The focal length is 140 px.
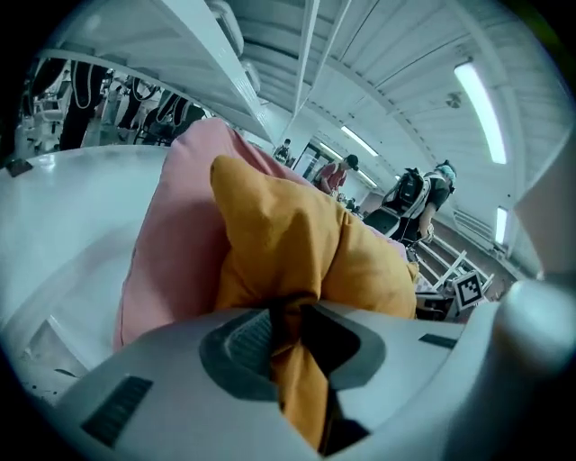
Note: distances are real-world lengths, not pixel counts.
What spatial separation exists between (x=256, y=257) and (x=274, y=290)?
2.8 cm

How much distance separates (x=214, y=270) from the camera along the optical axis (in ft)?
0.324

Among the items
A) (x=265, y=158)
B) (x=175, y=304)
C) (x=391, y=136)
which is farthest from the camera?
(x=391, y=136)

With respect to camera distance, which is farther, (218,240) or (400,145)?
(400,145)

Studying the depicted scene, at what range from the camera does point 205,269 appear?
93mm

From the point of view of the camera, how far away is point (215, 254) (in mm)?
100

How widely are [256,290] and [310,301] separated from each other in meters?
0.040

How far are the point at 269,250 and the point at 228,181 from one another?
0.056 meters

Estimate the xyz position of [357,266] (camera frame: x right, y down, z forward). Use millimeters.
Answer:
(56, 28, 101)

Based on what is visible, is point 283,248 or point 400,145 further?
point 400,145

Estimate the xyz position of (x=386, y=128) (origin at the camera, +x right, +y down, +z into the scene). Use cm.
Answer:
(217.8, -231.9, 217.6)

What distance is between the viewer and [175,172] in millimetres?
82

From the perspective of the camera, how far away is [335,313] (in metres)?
0.070

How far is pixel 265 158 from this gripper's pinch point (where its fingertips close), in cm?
17.6

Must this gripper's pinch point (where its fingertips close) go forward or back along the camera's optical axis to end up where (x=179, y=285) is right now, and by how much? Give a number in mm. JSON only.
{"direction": "back", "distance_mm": 33}

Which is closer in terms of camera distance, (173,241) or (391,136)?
(173,241)

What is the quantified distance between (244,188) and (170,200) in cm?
5.6

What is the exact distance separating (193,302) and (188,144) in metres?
0.130

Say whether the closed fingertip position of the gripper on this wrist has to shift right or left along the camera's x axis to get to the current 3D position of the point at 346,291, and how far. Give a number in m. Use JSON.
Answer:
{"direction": "right", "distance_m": 0.038}

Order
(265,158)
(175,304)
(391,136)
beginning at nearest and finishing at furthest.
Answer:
(175,304) < (265,158) < (391,136)

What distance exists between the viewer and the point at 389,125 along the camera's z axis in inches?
80.30

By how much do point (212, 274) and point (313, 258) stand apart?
0.078 meters

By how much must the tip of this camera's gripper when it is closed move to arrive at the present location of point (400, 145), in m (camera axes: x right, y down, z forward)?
(2.638, -2.125, 2.236)

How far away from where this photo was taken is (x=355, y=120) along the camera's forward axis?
2665 mm

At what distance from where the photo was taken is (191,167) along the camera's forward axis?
91 mm

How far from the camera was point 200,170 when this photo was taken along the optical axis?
0.097 m

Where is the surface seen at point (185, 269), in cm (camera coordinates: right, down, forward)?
(-7.3, 2.6, 8.2)
